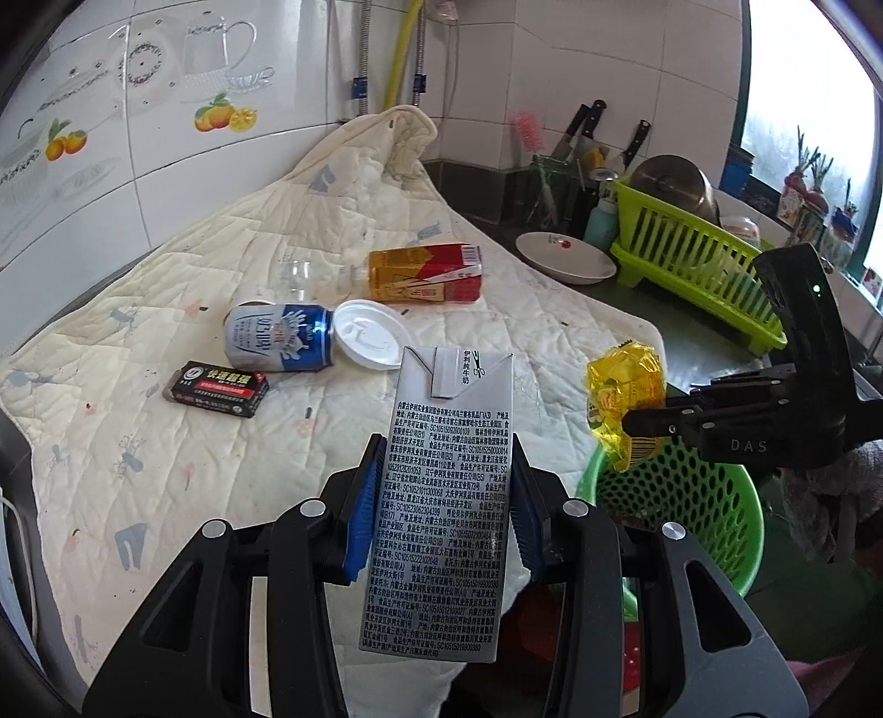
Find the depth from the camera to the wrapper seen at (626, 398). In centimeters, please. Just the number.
19.4
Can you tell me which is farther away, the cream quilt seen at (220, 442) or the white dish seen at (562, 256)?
white dish
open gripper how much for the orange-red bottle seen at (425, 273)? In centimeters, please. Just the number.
7.3
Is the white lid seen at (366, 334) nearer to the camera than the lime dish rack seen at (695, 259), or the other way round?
white lid
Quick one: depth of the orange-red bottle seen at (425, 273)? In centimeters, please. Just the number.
39.4
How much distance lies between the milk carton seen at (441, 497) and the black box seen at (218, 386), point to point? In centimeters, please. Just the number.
28.7
